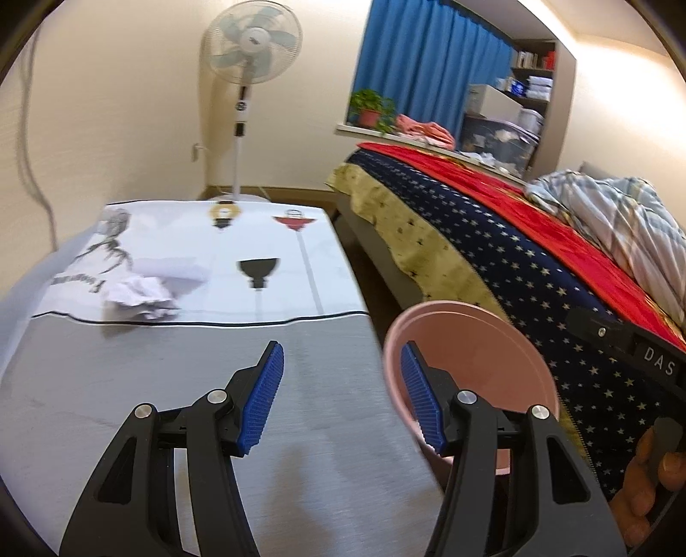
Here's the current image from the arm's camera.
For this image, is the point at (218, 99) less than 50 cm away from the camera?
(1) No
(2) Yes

1

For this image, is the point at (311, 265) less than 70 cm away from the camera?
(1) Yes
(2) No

1

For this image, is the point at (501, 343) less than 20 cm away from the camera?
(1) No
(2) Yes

1

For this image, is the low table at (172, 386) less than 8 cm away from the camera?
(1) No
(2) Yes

1

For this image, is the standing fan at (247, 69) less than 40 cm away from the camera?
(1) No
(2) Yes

1

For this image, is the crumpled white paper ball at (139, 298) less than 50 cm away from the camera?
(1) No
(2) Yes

2

